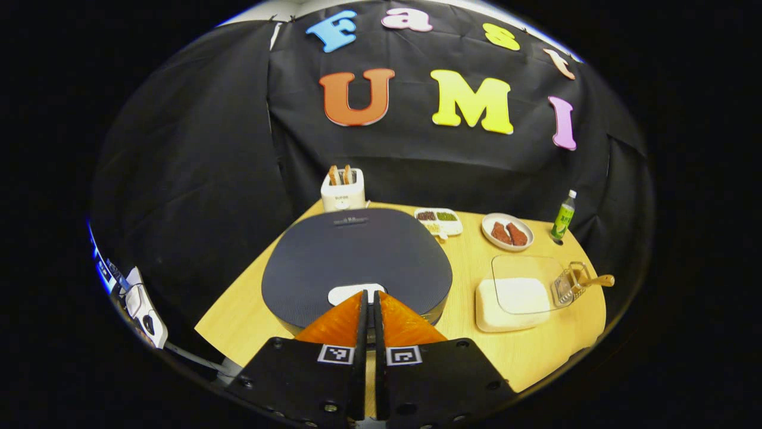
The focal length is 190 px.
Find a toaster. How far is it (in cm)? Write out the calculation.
Position in the image: (342, 190)
Endpoints: (321, 192), (364, 187)
Size in the image = √((364 − 321)² + (192 − 187)²) = 43 px
Actual size ≈ 12.1 cm
Depth = focal length × actual size / size in the image = 190 × 12.1 / 43 = 53.5 cm
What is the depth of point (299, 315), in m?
0.127
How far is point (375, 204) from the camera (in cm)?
76.6
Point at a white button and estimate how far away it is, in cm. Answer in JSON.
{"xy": [342, 295], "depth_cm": 15.1}
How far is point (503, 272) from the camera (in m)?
0.390
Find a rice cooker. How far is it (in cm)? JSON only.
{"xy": [357, 256], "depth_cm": 19.9}
